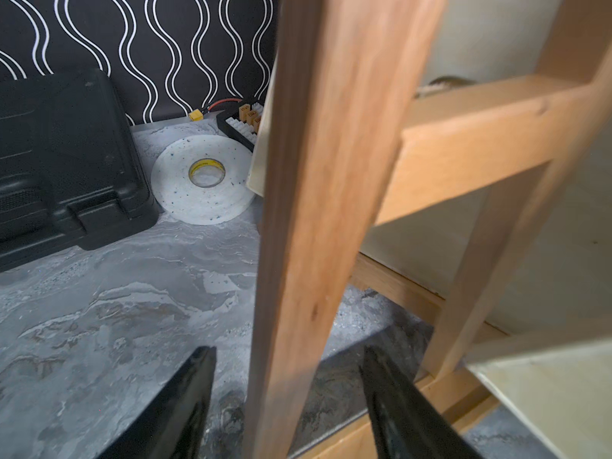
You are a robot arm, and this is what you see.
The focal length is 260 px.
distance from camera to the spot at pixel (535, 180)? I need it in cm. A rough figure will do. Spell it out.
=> Ten centimetres.
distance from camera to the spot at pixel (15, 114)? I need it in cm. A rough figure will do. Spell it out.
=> Twenty-two centimetres.
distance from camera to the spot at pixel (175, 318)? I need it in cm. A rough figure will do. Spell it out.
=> Twenty-two centimetres.
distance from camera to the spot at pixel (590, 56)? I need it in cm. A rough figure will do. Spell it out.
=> Eight centimetres.
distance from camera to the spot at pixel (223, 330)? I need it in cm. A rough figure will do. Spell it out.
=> Twenty-three centimetres.
